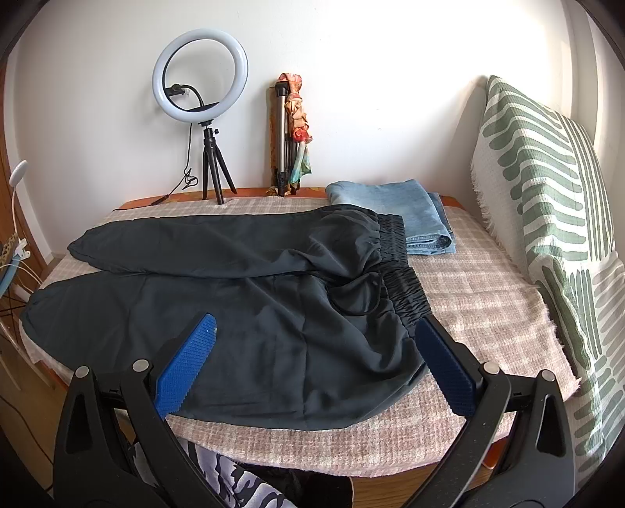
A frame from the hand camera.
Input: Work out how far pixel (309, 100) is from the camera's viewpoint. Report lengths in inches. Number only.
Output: 21.3
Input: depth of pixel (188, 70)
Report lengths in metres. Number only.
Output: 0.474
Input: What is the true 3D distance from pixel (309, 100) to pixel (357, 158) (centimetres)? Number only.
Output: 20.7
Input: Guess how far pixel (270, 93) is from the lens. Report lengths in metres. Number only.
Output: 0.519
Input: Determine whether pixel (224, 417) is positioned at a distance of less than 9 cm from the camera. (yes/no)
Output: No.
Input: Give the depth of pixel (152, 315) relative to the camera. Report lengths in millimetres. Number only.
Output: 293
